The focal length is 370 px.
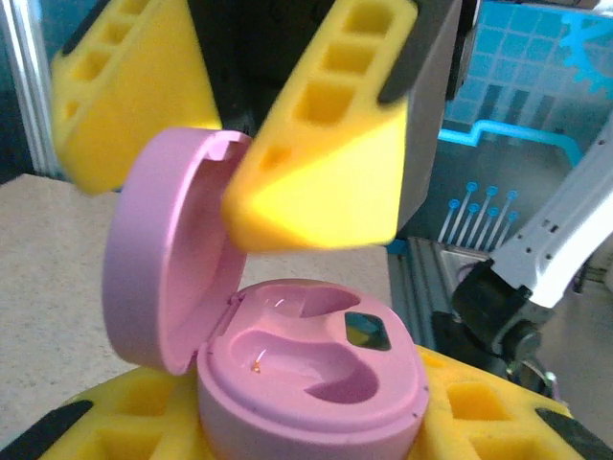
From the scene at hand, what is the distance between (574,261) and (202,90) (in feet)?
1.23

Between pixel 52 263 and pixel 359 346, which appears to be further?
pixel 52 263

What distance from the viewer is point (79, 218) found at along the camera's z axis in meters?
0.61

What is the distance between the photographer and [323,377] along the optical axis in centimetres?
6.9

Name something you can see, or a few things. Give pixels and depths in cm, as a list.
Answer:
- pink charging case (315, 383): 6.7 cm

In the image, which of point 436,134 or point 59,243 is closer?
point 436,134

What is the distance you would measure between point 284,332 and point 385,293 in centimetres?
51.5

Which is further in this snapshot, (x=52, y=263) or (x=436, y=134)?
(x=52, y=263)

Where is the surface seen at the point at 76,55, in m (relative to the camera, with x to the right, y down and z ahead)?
(-0.061, -0.046, 0.097)

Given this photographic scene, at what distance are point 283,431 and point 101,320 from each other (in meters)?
0.47

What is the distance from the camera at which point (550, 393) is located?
44.2cm

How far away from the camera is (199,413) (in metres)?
0.06

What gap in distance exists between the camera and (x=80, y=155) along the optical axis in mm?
87

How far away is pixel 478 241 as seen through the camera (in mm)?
708

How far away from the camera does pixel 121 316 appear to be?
0.05 meters

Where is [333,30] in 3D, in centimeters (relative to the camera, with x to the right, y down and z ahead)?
(0.6, -4.1, 7.7)

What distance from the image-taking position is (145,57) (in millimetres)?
95

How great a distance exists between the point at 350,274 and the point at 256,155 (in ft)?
1.77
